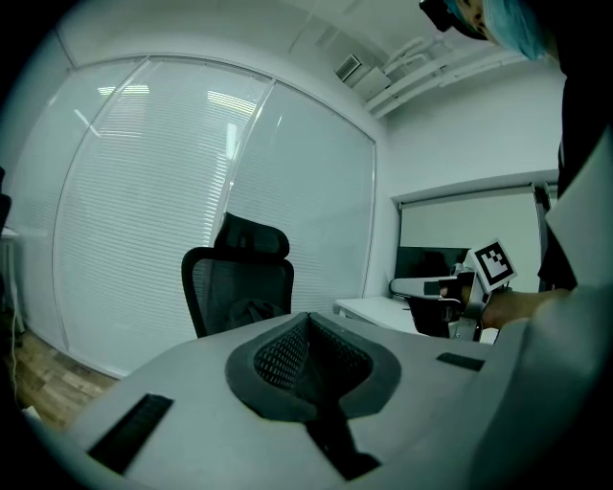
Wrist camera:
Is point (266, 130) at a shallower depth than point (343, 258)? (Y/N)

Y

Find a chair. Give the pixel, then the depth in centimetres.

(238, 278), 54.5cm

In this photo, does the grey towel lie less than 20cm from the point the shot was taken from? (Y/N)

I can't see the grey towel here.

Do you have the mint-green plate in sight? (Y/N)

N

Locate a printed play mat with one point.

There isn't a printed play mat in this view.

